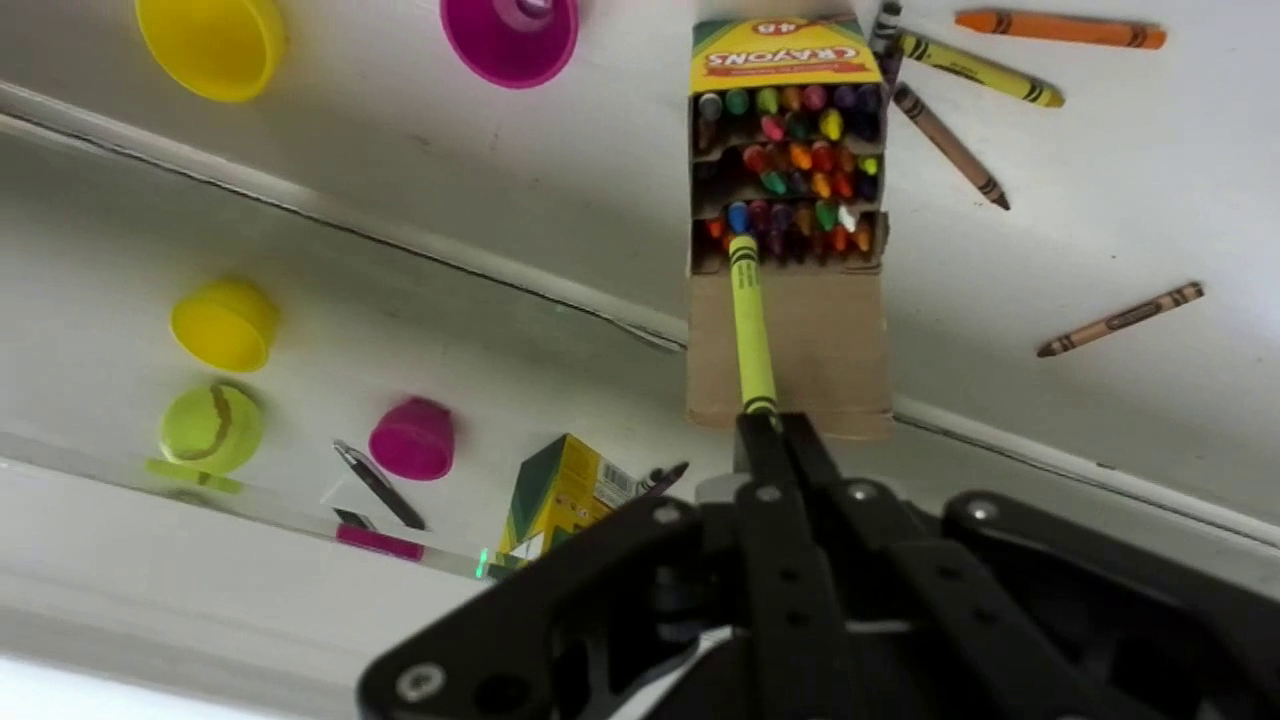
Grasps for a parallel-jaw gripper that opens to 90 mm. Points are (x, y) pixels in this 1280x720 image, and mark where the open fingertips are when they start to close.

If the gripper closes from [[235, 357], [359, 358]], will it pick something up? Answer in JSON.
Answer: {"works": false, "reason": "slips"}

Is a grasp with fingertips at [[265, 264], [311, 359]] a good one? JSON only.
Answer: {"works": false, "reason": "slips"}

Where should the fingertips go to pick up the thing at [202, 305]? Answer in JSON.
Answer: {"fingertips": [[175, 275], [294, 349]]}

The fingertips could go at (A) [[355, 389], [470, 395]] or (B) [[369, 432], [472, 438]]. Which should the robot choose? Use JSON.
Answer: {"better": "B", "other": "slips"}

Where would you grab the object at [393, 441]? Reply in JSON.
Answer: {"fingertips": [[367, 411], [472, 449]]}

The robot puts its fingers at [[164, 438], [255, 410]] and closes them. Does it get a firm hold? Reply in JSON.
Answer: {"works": true}

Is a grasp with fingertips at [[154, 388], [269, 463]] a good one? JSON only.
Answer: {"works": true}

